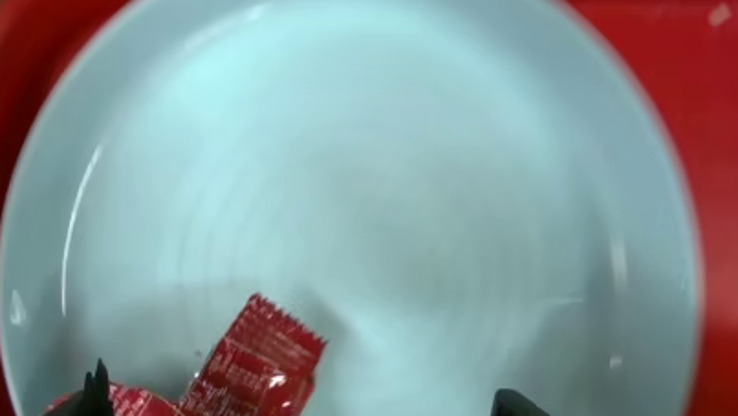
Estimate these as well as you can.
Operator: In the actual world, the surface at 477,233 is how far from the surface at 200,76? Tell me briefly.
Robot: Around 9.4 cm, point to point.
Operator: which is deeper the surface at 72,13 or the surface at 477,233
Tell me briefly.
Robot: The surface at 477,233 is more distant.
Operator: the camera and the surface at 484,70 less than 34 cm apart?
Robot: Yes
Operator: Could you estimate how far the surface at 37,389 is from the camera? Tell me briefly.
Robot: 13.9 cm or so.
